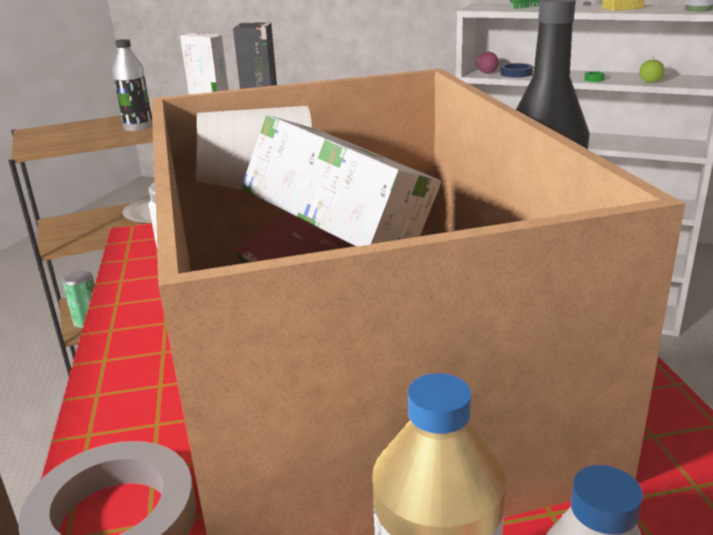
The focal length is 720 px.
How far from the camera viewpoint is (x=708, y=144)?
2.083 metres

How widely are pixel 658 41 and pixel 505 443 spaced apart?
1.982m

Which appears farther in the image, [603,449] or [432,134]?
[432,134]

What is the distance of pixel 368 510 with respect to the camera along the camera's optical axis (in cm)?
46.1

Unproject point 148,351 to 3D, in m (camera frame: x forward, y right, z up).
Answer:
(0.702, -0.204, -0.082)

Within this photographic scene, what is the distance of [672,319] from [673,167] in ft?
1.655

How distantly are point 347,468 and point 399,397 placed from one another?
0.190 ft

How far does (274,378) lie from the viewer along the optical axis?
1.304 feet

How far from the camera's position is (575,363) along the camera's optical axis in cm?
45.1

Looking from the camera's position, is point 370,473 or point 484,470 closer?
point 484,470

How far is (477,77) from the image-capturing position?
220.6 cm

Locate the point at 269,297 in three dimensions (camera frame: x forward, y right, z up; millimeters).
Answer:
(374, -45, -16)

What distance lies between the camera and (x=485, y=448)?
359mm

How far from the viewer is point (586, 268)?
0.420 m

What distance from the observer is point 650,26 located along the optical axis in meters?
2.099

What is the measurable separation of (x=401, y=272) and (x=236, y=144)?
315 millimetres

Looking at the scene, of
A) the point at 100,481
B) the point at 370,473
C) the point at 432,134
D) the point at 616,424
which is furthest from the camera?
the point at 432,134
